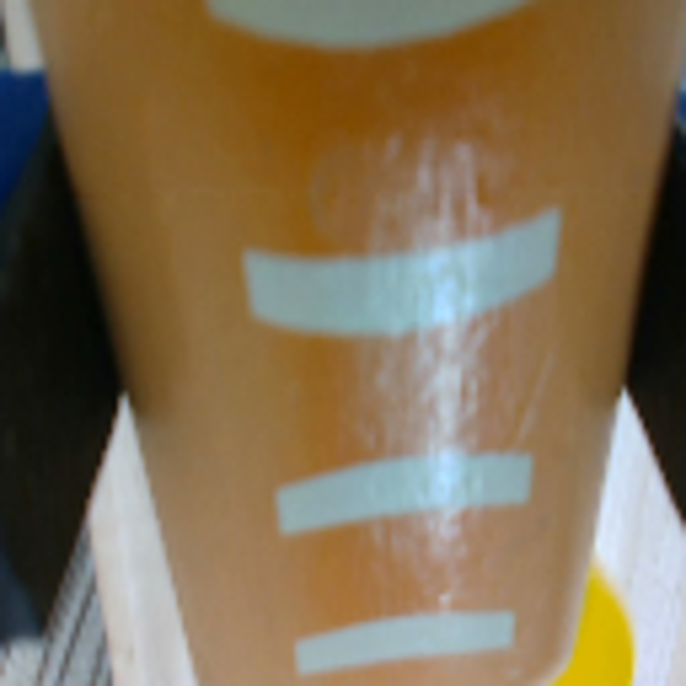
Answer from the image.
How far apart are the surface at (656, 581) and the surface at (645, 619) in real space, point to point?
~2.2 centimetres
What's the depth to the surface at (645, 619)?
~39.5 centimetres
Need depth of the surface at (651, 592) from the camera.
~38.8 centimetres
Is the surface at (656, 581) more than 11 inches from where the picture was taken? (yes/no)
Yes
